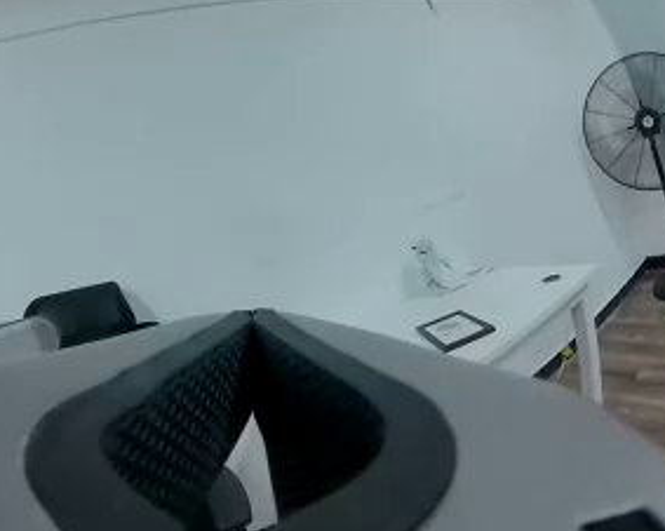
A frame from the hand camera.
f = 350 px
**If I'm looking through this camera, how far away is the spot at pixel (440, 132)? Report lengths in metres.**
1.582 metres

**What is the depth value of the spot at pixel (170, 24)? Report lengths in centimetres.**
105.6 centimetres

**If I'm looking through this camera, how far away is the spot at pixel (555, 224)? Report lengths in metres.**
1.906 metres

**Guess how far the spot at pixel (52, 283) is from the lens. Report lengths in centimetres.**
98.6 centimetres

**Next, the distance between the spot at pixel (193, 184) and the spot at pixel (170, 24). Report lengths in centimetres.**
67.2 centimetres

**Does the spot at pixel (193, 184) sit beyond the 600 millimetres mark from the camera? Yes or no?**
yes

